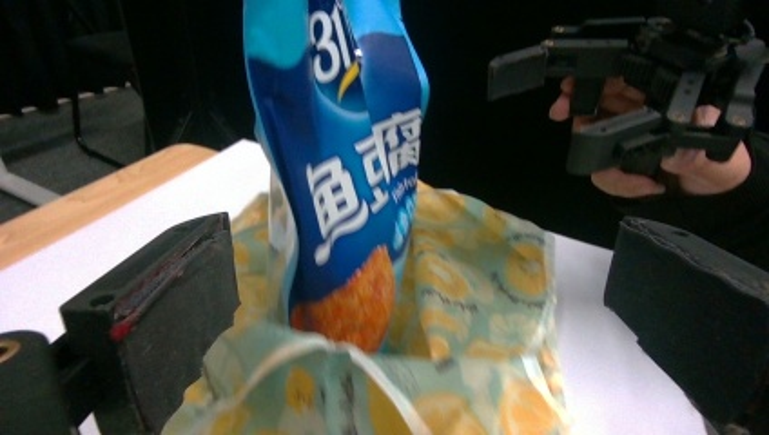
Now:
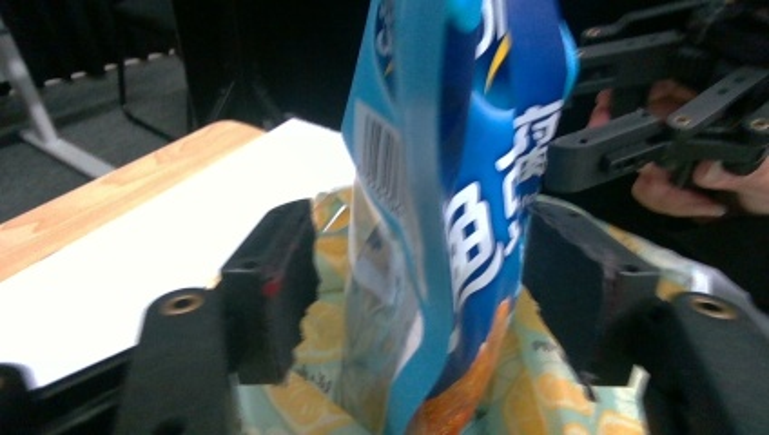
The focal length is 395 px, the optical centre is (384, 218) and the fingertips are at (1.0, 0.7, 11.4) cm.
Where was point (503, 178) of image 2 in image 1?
[362, 157]
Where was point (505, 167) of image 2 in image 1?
[363, 150]
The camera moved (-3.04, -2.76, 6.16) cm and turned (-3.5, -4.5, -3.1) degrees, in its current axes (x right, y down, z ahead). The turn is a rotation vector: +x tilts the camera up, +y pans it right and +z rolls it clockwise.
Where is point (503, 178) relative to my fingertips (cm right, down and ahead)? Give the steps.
Same point in image 1: (362, 157)
Lens distortion: small
Corrected for the turn = (362, 157) rotated by (3.5, 4.5, 3.1) degrees = (397, 132)
Parallax in x = 397 − 503 = -106 px
Pixels from centre = 397 − 384 = 13 px
Depth = (focal length × move right − pixels from centre × move ahead) / parallax = (395 × (-3.04) − 13 × 6.16) / (-106) = (-1200.8 − 80.08) / (-106) = -1280.88 / (-106) = 12.1 cm
Right of the camera = (x − centre x) × depth / focal length = (503 − 384) × 12.1 / 395 = 3.6 cm
Down from the camera = (y − centre y) × depth / focal length = (178 − 218) × 12.1 / 395 = -1.2 cm
From the fingertips = (right, down, depth) − fingertips = (3.6, -1.2, 12.1) − (1.0, 0.7, 11.4) = (2.6, -1.9, 0.7) cm
Between the fingers? maybe
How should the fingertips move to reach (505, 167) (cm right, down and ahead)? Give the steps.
Same point in image 1: (363, 150)
Lens distortion: small
Corrected for the turn = (363, 150) rotated by (3.5, 4.5, 3.1) degrees = (398, 125)
Parallax in x = 398 − 505 = -107 px
Pixels from centre = 398 − 384 = 14 px
Depth = (focal length × move right − pixels from centre × move ahead) / parallax = (395 × (-3.04) − 14 × 6.16) / (-107) = (-1200.8 − 86.24) / (-107) = -1287.04 / (-107) = 12.0 cm
Right of the camera = (x − centre x) × depth / focal length = (505 − 384) × 12.0 / 395 = 3.7 cm
Down from the camera = (y − centre y) × depth / focal length = (167 − 218) × 12.0 / 395 = -1.5 cm
From the fingertips = (right, down, depth) − fingertips = (3.7, -1.5, 12.0) − (1.0, 0.7, 11.4) = (2.7, -2.2, 0.6) cm
Between the fingers? no
